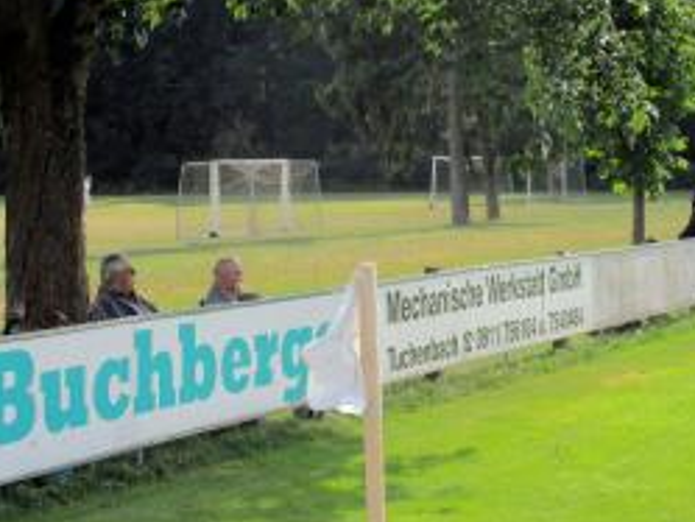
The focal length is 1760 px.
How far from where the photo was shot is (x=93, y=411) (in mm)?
11516

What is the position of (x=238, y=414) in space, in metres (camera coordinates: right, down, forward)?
(-0.81, 1.14, 13.31)

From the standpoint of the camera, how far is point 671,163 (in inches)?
1257

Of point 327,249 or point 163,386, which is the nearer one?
point 163,386

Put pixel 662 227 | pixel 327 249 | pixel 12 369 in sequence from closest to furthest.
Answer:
1. pixel 12 369
2. pixel 327 249
3. pixel 662 227

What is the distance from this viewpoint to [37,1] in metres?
14.5

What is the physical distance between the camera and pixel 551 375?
17493 millimetres

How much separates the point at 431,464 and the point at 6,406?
3181 mm

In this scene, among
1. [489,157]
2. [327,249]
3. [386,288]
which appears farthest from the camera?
[489,157]

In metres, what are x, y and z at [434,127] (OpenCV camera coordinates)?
(3.64, -5.63, 73.83)

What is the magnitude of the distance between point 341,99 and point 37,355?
60.7 m

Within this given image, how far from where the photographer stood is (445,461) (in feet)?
41.0

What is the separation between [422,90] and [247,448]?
53.2 m

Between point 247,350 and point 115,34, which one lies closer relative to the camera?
point 247,350

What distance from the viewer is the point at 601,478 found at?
37.5 ft

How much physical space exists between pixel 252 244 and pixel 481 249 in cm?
756

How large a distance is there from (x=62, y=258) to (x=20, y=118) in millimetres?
1186

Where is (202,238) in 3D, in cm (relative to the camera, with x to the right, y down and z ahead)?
(-392, -61, 4792)

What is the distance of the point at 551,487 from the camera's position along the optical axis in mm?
11207

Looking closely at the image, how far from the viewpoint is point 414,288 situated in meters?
16.4

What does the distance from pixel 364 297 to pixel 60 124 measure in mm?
8654

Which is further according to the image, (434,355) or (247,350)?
(434,355)

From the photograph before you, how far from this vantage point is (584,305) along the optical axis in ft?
66.9
